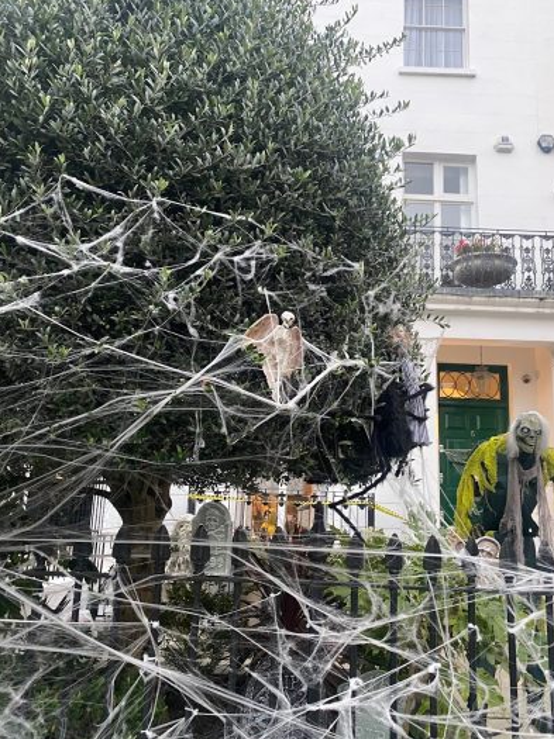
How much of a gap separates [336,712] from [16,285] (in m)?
2.35

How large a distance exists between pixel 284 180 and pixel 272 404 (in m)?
0.97

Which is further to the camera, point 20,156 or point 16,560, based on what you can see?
point 16,560

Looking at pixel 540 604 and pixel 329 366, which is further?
pixel 540 604

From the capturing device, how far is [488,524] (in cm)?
558

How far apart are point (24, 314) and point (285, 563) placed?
171cm

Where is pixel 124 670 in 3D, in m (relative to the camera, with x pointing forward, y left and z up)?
(3.44, 0.74, -1.46)

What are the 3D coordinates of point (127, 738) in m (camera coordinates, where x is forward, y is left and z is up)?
(3.12, 0.65, -1.62)

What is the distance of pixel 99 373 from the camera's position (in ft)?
9.65

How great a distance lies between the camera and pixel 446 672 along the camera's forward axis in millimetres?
3342

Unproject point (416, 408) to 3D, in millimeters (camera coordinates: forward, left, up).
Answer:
(3706, -736, -208)

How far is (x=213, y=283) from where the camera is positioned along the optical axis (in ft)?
9.87

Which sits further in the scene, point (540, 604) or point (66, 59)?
point (540, 604)

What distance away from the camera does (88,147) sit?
2.86 m

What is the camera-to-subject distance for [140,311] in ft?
9.47

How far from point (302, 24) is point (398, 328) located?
1.61 metres

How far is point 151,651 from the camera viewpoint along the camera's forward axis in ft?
11.2

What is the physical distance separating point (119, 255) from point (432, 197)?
11574 mm

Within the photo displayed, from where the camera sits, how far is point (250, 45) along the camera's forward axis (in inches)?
122

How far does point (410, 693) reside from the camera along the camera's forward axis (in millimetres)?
3176

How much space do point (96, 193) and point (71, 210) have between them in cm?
15
